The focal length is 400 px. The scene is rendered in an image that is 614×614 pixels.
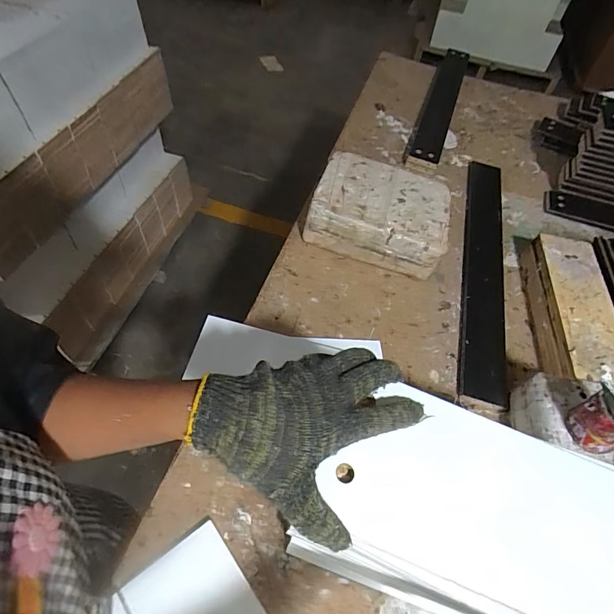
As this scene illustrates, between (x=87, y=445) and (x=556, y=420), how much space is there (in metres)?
0.55

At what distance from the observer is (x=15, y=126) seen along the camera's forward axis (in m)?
0.81

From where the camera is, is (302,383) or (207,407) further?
(302,383)

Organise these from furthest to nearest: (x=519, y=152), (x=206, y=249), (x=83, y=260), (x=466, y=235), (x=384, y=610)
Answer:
(x=206, y=249)
(x=83, y=260)
(x=519, y=152)
(x=466, y=235)
(x=384, y=610)

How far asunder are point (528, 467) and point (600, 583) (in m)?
0.09

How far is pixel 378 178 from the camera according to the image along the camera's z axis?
28.40 inches

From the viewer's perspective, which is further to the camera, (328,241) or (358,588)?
(328,241)

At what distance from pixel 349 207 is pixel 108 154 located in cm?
71.6

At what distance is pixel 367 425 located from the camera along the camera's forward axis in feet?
1.01

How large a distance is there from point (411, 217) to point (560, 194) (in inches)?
16.19

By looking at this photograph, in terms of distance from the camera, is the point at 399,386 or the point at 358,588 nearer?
the point at 399,386

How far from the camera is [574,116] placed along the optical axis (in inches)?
36.93

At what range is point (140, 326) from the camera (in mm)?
1396

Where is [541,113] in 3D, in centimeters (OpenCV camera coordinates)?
(56.8, -46.8, 97.7)

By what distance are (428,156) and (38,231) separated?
2.921 feet

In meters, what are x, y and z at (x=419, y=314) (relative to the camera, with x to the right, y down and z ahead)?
(0.198, 0.012, 0.710)

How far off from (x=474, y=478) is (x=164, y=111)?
1231 millimetres

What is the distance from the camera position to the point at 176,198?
143.3 cm

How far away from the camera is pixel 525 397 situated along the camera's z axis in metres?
0.60

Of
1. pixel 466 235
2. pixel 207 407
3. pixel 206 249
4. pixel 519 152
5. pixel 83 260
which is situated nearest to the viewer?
pixel 207 407

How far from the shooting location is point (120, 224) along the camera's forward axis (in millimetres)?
1259

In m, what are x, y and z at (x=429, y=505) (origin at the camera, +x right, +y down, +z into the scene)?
(0.107, 0.172, 0.349)

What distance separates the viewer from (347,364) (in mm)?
339
